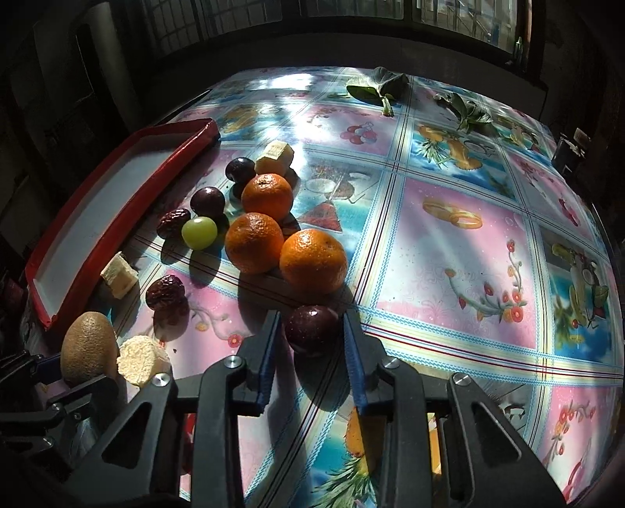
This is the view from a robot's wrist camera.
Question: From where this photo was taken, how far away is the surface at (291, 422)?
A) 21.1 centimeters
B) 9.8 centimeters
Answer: B) 9.8 centimeters

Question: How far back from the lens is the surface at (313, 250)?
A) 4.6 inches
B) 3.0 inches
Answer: A) 4.6 inches

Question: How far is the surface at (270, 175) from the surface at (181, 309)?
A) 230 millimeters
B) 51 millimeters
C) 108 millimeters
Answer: C) 108 millimeters

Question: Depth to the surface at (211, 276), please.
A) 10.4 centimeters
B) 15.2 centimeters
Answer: B) 15.2 centimeters

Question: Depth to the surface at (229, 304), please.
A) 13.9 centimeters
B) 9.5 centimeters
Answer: A) 13.9 centimeters

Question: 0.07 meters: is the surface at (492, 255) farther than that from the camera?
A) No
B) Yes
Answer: B) Yes

